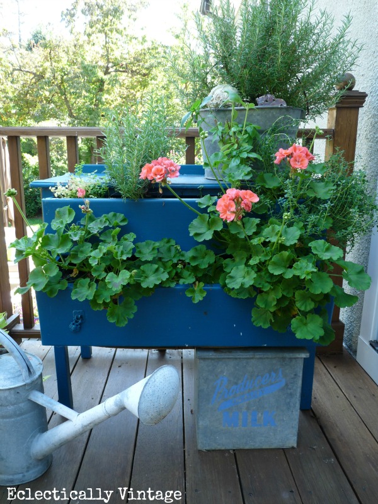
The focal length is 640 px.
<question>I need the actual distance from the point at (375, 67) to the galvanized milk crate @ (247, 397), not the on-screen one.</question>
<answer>Approx. 1.3 m</answer>
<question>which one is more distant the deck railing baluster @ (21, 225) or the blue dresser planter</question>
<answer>The deck railing baluster</answer>
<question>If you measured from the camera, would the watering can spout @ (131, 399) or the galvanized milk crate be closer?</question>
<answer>The watering can spout</answer>
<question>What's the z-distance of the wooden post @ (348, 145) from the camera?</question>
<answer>Approx. 2.4 m</answer>
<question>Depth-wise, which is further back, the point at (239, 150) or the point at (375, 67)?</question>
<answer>The point at (375, 67)</answer>
